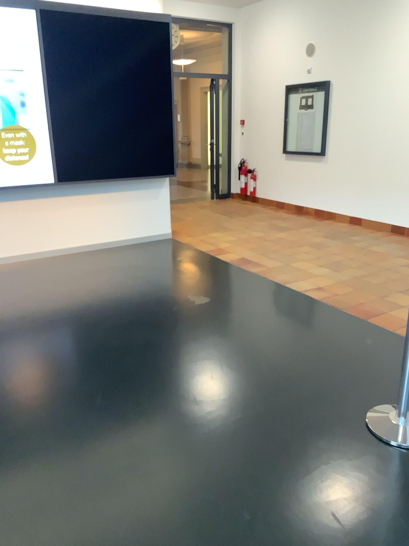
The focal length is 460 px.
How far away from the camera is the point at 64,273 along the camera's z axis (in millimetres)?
4766

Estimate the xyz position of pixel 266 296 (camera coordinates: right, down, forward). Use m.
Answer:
(0.57, 0.27, 4.14)

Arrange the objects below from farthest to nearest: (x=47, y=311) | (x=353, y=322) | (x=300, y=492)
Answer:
(x=47, y=311), (x=353, y=322), (x=300, y=492)

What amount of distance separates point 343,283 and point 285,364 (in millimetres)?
1745

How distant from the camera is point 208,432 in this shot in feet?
7.68

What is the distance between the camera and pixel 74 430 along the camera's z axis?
2.37 m

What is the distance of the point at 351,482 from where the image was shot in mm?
2008

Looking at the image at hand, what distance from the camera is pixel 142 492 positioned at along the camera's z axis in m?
1.97

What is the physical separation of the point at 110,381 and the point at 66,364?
398 millimetres

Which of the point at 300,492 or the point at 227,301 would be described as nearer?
the point at 300,492

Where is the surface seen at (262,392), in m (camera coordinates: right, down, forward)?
(0.34, 0.74, 2.68)

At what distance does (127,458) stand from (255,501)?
2.08ft

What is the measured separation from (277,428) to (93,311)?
2029 millimetres

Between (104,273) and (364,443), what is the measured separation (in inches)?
126

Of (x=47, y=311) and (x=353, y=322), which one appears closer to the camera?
(x=353, y=322)

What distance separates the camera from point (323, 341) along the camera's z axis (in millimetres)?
3307

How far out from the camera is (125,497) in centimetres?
195

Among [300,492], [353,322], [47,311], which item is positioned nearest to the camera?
[300,492]

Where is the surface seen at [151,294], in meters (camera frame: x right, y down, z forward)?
(-0.48, 0.25, 4.19)

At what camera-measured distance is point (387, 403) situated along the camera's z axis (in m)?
2.60

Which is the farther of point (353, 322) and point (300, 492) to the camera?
point (353, 322)

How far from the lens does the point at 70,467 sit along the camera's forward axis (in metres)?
2.12

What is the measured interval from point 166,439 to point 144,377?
61cm
